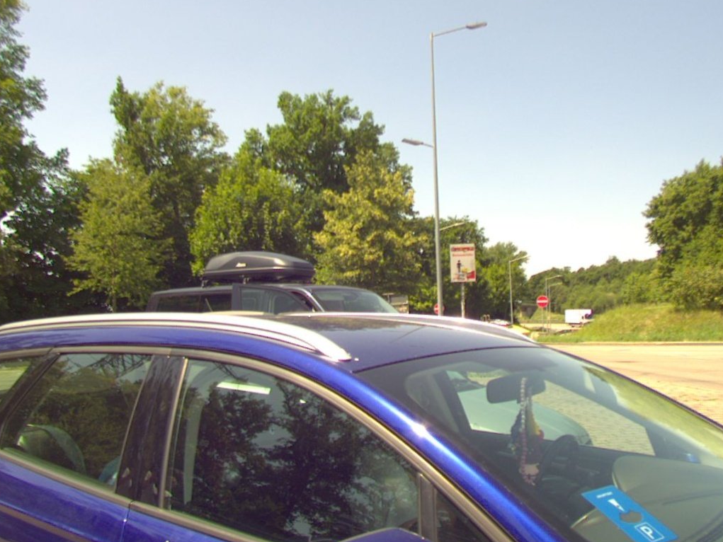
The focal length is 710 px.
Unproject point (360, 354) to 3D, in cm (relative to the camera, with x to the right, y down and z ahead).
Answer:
(-1, 30, 258)

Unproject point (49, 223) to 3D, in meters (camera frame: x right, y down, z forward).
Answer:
(-17.47, -2.58, 38.89)

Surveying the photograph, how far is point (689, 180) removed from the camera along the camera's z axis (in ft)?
160

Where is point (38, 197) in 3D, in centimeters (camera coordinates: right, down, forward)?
(-1792, -394, 3867)

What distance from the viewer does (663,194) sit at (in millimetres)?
49494

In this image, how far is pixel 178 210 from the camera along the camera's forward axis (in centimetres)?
5528

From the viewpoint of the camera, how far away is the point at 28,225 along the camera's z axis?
3845 cm

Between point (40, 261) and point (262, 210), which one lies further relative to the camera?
point (40, 261)

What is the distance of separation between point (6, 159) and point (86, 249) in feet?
23.9

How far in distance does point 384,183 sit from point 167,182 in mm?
22468

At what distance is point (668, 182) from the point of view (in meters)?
51.6

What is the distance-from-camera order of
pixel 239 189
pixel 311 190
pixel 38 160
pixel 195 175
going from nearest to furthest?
pixel 239 189
pixel 38 160
pixel 195 175
pixel 311 190

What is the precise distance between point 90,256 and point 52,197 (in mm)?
9317

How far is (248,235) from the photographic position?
113ft

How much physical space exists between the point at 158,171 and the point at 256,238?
16288 millimetres

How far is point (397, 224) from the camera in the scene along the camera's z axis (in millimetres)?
24743

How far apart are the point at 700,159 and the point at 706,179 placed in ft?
4.79

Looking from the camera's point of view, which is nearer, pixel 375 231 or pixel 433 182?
pixel 375 231

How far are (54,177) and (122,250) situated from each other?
14.2m

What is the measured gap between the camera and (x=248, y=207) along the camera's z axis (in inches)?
1369

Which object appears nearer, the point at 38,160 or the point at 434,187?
the point at 434,187

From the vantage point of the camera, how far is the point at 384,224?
25.1m

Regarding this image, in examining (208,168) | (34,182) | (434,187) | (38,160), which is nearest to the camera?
(434,187)
